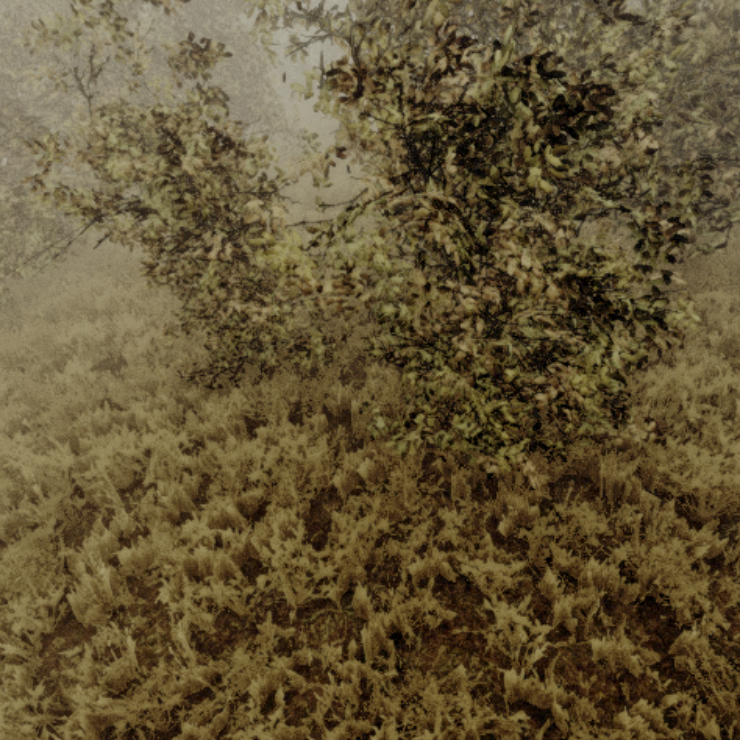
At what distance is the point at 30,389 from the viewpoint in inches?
237

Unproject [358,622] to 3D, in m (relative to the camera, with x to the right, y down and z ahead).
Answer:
(-0.10, 1.94, 4.01)

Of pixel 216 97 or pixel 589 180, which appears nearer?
pixel 589 180

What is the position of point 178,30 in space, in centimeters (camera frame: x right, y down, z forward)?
(-357, -633, 881)

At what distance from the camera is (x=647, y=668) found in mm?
3614

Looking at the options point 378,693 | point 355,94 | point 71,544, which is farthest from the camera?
point 71,544

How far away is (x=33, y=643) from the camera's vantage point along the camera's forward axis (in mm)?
3890

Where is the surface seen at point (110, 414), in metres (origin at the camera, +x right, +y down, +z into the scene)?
(-3.00, 0.50, 5.74)

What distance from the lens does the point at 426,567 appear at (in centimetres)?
418

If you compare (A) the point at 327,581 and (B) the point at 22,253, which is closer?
(A) the point at 327,581

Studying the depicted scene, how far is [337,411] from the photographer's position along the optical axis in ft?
19.0

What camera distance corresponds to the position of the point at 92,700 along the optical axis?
11.4ft

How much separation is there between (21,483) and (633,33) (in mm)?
8088

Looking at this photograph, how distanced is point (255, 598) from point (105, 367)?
4280 millimetres

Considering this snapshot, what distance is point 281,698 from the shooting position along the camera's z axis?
11.4ft

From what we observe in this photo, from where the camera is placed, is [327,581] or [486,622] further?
[327,581]

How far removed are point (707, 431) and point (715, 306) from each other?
8.42 ft

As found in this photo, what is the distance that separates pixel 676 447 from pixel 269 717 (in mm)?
4321

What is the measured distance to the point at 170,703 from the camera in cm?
326

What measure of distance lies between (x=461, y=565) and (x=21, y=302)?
7733 mm

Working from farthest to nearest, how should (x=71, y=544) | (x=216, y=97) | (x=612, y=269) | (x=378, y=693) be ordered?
(x=71, y=544)
(x=216, y=97)
(x=378, y=693)
(x=612, y=269)

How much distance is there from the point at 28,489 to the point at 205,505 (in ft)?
6.00

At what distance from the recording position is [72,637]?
4046 millimetres
